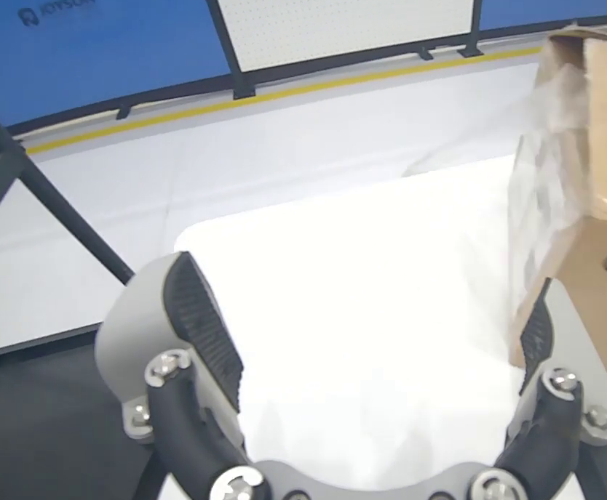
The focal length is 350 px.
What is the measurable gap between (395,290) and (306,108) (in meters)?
1.902

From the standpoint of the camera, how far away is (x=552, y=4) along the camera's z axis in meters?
1.908

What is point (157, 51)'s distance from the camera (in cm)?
214.2

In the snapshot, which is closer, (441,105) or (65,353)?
(65,353)

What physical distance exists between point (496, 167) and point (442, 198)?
8.8 cm

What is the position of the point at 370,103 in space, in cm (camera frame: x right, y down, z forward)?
(36.9, -82.2, 193.2)

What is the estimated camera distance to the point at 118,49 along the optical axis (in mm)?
2118

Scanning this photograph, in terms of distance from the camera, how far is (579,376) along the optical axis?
7.4cm

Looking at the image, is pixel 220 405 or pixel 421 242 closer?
pixel 220 405

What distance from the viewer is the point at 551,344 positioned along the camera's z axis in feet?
0.278

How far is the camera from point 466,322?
0.285 meters

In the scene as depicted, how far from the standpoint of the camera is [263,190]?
5.215 ft

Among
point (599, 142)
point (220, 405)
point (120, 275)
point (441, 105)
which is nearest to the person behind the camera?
point (220, 405)

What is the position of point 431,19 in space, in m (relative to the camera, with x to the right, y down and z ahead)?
(0.764, -1.412, 2.021)

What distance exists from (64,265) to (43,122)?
137.8 cm

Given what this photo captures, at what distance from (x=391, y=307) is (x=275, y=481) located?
0.874 feet

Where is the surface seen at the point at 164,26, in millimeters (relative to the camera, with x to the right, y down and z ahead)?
(-758, -1218, 2045)

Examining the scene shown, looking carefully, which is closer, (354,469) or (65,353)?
(354,469)

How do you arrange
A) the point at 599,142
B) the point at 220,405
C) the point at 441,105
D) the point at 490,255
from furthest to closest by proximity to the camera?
the point at 441,105 → the point at 490,255 → the point at 599,142 → the point at 220,405

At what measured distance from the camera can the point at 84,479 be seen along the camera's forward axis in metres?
0.521

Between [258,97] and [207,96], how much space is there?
1.189ft

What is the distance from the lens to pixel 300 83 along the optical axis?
2267mm

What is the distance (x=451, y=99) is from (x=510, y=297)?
182.2cm
